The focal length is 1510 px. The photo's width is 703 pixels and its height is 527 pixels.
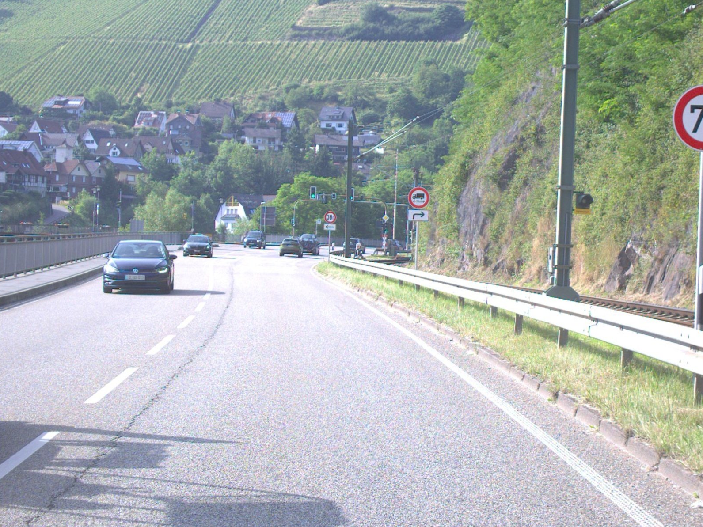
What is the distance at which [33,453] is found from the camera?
1070 centimetres

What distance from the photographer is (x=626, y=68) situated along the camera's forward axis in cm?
5621

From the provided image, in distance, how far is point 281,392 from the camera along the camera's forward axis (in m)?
15.0

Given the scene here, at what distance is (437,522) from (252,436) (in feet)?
12.0

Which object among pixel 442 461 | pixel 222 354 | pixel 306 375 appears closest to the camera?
pixel 442 461

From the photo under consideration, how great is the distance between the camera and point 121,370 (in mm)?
17213

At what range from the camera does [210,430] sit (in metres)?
12.0

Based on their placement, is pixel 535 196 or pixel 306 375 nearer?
pixel 306 375

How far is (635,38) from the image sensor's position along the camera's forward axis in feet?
182

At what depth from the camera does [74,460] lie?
1038 centimetres

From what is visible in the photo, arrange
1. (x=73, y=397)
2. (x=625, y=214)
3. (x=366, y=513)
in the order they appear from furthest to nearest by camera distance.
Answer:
(x=625, y=214), (x=73, y=397), (x=366, y=513)

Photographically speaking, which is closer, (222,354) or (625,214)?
(222,354)

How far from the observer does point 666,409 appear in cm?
1088

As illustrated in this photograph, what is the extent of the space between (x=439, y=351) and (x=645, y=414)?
9198mm

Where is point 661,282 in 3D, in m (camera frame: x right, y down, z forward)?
(9.47, 0.58, 46.09)

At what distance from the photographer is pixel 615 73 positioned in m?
56.8

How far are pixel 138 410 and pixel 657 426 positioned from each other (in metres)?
4.89

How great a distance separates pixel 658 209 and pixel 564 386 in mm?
34795

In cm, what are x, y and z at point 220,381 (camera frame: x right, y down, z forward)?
(-139, 124, 1610)

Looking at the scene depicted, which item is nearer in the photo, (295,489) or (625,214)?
(295,489)

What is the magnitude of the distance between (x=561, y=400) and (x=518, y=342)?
17.3ft

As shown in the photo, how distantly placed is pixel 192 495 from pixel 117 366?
9.05 metres

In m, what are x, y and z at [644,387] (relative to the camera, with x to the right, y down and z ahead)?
(2.50, 1.05, 12.92)
